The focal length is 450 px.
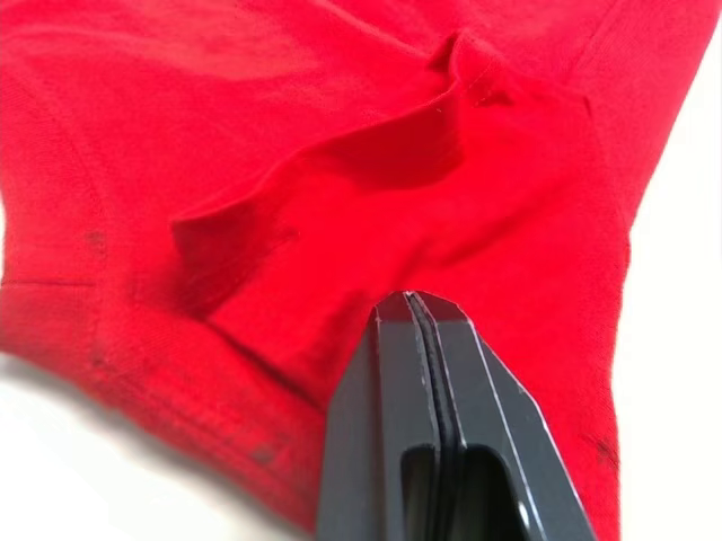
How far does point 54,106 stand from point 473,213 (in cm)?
12.4

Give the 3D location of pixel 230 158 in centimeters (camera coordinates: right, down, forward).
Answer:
(-3.5, -3.0, 12.0)

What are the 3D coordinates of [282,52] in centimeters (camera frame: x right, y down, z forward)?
(-2.7, -7.4, 15.0)

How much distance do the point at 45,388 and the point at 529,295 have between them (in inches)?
4.35

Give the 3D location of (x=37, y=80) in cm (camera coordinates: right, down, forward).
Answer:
(-9.8, -5.7, 13.3)

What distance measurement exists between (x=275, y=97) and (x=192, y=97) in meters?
0.025

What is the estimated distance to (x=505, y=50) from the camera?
0.502ft

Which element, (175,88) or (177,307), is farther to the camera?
(175,88)

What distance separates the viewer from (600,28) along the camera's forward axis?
0.173m

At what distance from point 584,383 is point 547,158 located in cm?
6.7

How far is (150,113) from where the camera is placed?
5.08 inches

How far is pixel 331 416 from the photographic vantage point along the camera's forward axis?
6.3cm

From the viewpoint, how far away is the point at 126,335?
89mm

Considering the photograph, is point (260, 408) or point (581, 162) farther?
point (581, 162)

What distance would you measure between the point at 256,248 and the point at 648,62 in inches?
6.46

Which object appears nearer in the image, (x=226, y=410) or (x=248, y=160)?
(x=226, y=410)

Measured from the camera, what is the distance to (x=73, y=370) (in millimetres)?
87

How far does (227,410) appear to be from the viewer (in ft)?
0.278

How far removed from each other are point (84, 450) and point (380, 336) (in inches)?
2.85

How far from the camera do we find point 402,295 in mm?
83

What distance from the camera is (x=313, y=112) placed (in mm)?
134
